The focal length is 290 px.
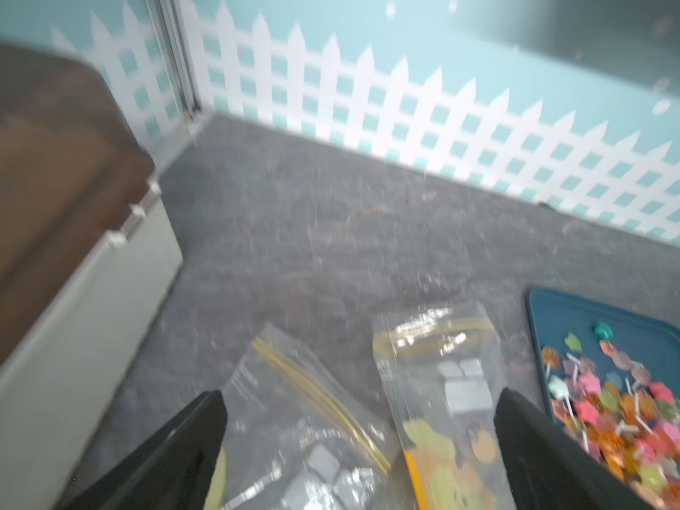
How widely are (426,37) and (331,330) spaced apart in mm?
433

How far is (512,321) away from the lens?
0.390 metres

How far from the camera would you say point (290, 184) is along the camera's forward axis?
0.473m

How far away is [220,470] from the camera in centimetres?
25.9

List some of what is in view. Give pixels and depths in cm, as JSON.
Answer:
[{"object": "dark blue tray", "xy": [559, 313], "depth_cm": 40.5}]

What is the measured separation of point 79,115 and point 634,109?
0.721 metres

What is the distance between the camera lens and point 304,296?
0.364 metres

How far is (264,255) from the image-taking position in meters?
0.389

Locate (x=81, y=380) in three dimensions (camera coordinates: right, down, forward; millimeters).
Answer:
(-192, 87, 228)

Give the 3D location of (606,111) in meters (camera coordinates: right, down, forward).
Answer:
(0.452, -0.227, 0.450)

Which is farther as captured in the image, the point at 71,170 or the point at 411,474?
the point at 411,474

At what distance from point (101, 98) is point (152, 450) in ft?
0.795

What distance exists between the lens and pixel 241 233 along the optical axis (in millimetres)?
404

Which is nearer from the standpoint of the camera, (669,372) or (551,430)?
(551,430)

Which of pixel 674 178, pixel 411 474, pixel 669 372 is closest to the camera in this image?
pixel 411 474

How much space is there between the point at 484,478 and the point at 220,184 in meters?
0.481

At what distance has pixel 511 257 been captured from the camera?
46.0 cm

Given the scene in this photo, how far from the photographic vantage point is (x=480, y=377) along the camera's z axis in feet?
1.005
